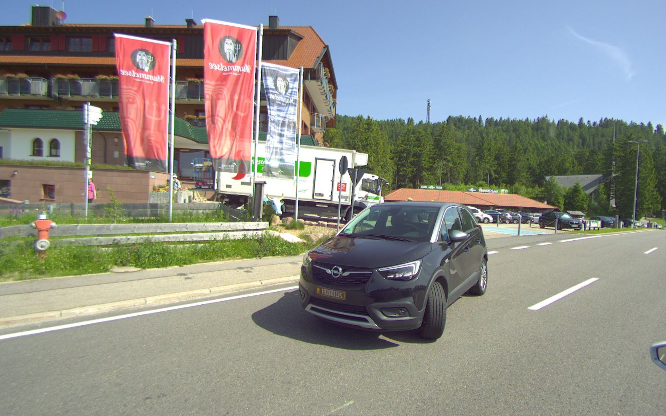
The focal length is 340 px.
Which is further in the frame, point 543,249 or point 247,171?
point 543,249

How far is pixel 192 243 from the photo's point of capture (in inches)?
324

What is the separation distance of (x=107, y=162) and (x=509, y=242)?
74.9ft

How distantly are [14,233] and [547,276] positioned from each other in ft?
36.1

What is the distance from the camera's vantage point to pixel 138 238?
24.9ft

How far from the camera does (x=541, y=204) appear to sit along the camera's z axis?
257 feet

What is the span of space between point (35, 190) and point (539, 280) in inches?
1023

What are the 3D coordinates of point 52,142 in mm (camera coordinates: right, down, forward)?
(-22215, -5121, 26819)

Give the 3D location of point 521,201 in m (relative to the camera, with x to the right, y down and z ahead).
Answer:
(42.94, -1.90, 78.69)

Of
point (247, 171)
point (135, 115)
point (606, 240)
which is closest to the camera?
point (247, 171)

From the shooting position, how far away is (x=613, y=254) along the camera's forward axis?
11.8 metres

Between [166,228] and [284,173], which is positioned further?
[284,173]

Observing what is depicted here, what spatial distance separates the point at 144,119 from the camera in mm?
10714

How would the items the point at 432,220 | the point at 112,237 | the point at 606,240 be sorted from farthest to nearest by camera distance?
the point at 606,240 → the point at 112,237 → the point at 432,220

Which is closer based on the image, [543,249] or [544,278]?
[544,278]

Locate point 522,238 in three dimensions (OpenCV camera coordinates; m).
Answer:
(8.92, 1.29, 16.27)

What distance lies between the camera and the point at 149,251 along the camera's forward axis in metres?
7.31

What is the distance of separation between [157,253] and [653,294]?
979cm

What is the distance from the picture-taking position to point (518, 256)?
1061cm

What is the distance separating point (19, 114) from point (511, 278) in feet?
101

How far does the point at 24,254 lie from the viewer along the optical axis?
6176 millimetres

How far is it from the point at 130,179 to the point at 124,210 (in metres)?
10.3

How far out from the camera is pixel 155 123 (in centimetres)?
1093
